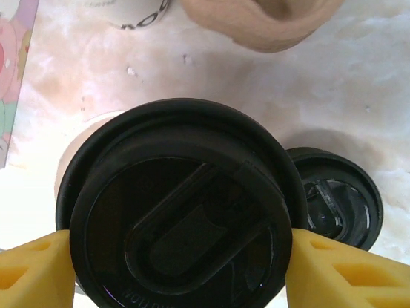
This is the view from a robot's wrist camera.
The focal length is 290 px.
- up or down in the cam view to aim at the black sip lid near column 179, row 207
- Up in the wrist-cam view.
